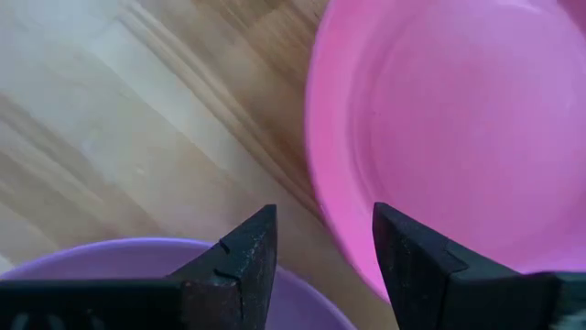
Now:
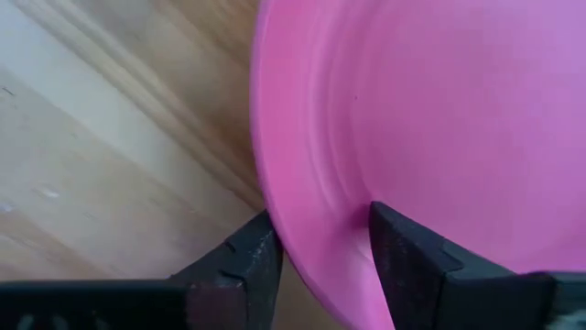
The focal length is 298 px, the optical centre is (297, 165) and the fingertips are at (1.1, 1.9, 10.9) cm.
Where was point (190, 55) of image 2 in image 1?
[253, 74]
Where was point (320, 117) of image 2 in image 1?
[349, 127]
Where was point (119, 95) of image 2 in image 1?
[194, 98]
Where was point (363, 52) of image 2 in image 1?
[381, 80]
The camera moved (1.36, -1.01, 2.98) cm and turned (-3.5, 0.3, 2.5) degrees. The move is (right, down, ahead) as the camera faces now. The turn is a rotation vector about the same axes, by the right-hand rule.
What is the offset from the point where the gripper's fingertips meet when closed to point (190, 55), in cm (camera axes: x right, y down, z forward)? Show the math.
Match in image 1: (253, 74)
Lens distortion: small
Without the rotation = (253, 74) rotated by (3.5, -0.3, -2.5) degrees = (246, 56)
Parallax in x = 246 - 190 = 56 px
Pixels from centre = 246 - 297 = -51 px
Depth = (focal length × move right - pixels from centre × move ahead) / parallax = (298 × 1.36 - (-51) × 2.98) / 56 = (405.28 - (-151.98)) / 56 = 557.26 / 56 = 10.0 cm
Right of the camera = (x - centre x) × depth / focal length = (190 - 297) × 10.0 / 298 = -3.6 cm
Down from the camera = (y - centre y) × depth / focal length = (55 - 165) × 10.0 / 298 = -3.7 cm
From the fingertips = (right, down, depth) - fingertips = (-3.6, -3.7, 10.0) - (1.1, 1.9, 10.9) = (-4.7, -5.6, -0.9) cm
Between the fingers? no
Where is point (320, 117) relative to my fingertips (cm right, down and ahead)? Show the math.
Match in image 1: (349, 127)
Lens distortion: small
Without the rotation = (349, 127) rotated by (3.5, -0.3, -2.5) degrees = (346, 106)
Parallax in x = 346 - 320 = 26 px
Pixels from centre = 346 - 297 = 49 px
Depth = (focal length × move right - pixels from centre × move ahead) / parallax = (298 × 1.36 - 49 × 2.98) / 26 = (405.28 - 146.02) / 26 = 259.26 / 26 = 10.0 cm
Right of the camera = (x - centre x) × depth / focal length = (320 - 297) × 10.0 / 298 = 0.8 cm
Down from the camera = (y - centre y) × depth / focal length = (117 - 165) × 10.0 / 298 = -1.6 cm
From the fingertips = (right, down, depth) - fingertips = (0.8, -1.6, 10.0) - (1.1, 1.9, 10.9) = (-0.3, -3.5, -0.9) cm
Between the fingers? no
